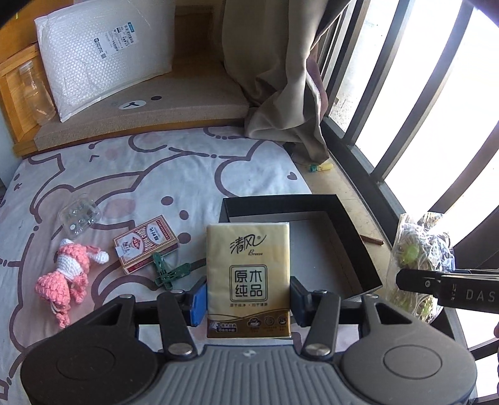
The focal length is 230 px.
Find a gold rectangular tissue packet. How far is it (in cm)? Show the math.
Position in the image: (248, 256)
Opposite edges: (248, 223), (249, 337)
Size in the image = sqrt((249 - 248)^2 + (337 - 223)^2) = 114 px
Physical size ≈ 6.9 cm
Depth = focal length * physical size / size in the image = 230 * 6.9 / 114 = 13.9 cm
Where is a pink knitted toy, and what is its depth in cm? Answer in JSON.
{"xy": [68, 282], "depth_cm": 24.1}
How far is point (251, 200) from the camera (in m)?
0.34
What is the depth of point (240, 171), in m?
0.45
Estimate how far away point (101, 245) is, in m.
0.31
